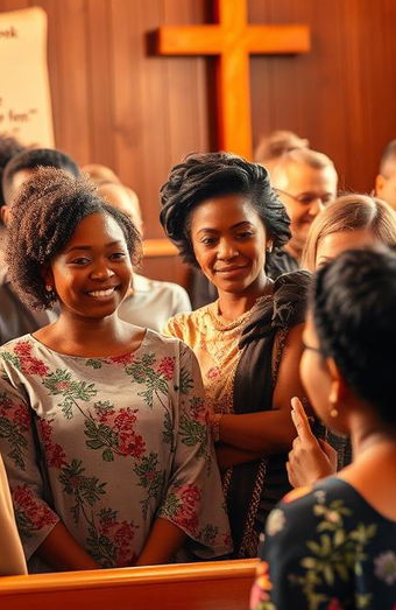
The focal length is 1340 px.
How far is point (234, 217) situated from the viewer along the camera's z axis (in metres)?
2.93

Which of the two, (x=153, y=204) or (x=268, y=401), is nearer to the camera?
(x=268, y=401)

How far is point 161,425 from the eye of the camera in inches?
103

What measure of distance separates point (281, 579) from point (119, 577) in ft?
2.13

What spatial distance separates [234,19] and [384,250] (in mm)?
4479

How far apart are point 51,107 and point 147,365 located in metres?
3.31

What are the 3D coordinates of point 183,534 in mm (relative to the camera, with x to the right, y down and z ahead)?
(-28, 437, 2591)

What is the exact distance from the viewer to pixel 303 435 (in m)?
2.33

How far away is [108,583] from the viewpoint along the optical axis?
2.12m

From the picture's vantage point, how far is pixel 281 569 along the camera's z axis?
60.1 inches

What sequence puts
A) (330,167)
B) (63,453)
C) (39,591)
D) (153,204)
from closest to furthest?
(39,591), (63,453), (330,167), (153,204)

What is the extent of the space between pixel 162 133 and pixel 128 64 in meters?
0.34

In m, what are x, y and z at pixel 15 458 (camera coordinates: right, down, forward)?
(-0.35, 0.29, 2.58)

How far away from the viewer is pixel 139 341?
8.98ft

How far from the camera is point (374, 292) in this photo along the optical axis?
156cm

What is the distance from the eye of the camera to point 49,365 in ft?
8.75

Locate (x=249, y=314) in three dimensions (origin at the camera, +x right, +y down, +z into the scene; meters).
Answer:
(0.11, 0.02, 2.82)

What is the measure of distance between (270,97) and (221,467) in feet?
12.1

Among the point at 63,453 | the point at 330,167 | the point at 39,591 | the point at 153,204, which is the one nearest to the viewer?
the point at 39,591

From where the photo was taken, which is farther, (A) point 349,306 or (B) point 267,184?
(B) point 267,184

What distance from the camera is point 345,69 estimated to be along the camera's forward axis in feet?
20.7

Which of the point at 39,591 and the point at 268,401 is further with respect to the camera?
the point at 268,401

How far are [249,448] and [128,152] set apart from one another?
3.44 metres
